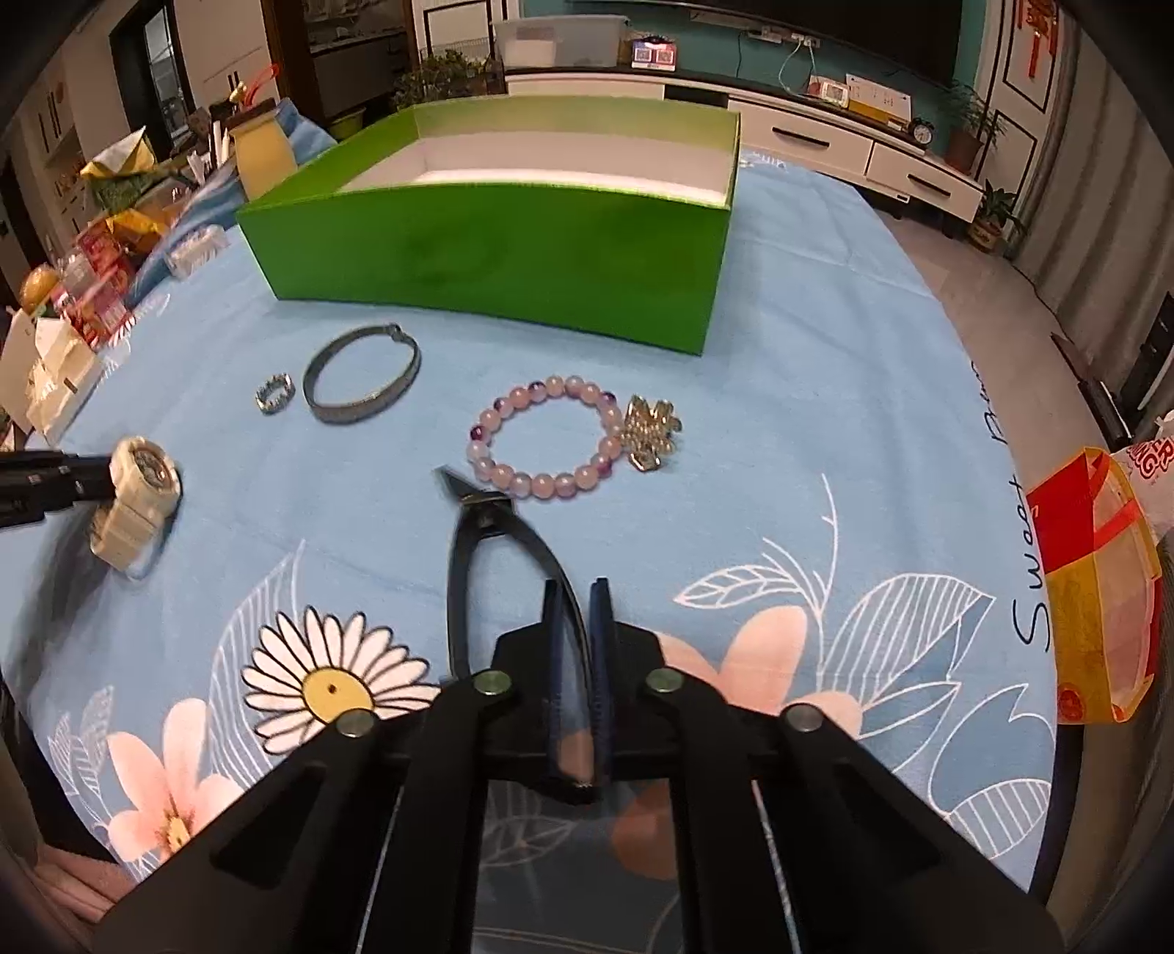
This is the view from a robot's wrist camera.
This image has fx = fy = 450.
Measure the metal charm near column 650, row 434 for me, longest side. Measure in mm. 26 millimetres
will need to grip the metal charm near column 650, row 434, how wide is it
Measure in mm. 18 millimetres
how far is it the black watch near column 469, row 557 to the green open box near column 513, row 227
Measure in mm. 127 millimetres
